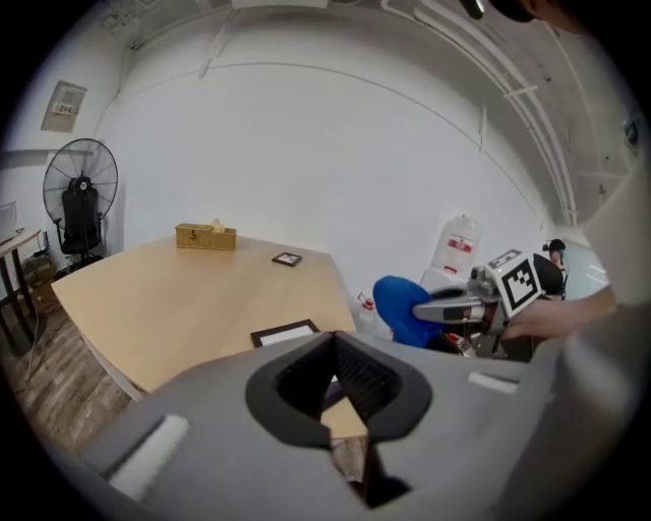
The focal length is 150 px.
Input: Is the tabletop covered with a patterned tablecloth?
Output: No, it's bare.
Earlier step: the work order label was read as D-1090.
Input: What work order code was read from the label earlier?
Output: D-1090
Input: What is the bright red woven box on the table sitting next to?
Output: The woven box is tan rather than bright red, and it sits near a small dark-framed item.
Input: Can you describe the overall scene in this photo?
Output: A wide fisheye view shows a room with white walls and a light wood-coloured table holding a woven box and dark-framed items. A black fan stands in the left corner, and on the right an arm is next to a gripper-like device with a black-and-white marker and a blue part. Grey and black parts of the camera's own gripper fill the foreground.
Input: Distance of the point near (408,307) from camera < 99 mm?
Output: No.
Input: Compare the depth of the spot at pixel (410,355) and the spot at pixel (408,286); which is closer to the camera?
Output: The spot at pixel (410,355).
